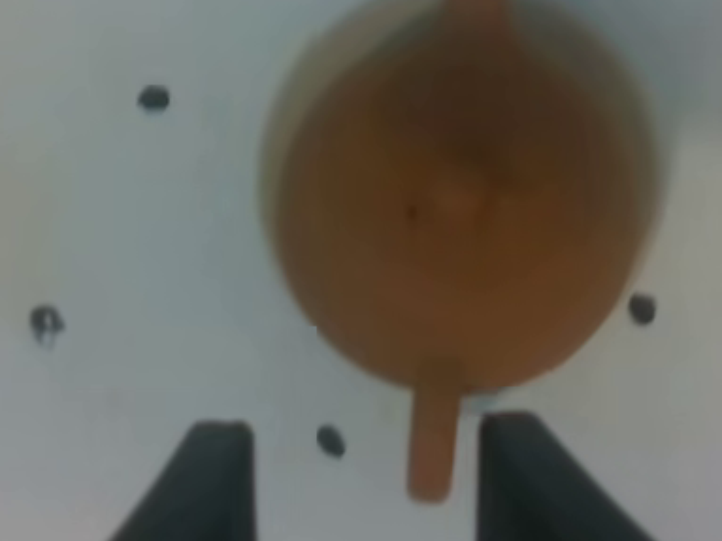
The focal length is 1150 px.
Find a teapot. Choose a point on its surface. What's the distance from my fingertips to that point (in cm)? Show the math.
Where the fingertips would meet: pixel (345, 463), depth: about 12.0 cm
Teapot: pixel (459, 196), depth: about 25.1 cm
Forward = object depth - fingertip depth = 25.1 - 12.0 = 13.1 cm
Right of the fingertips: about 2.7 cm
Down from the fingertips: about -2.6 cm
Total distance = sqrt(forward^2 + right^2 + down^2) = sqrt(13.1^2 + 2.7^2 + (-2.6)^2) = 13.6 cm
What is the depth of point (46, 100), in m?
0.333
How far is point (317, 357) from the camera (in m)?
0.322
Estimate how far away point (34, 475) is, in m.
0.328
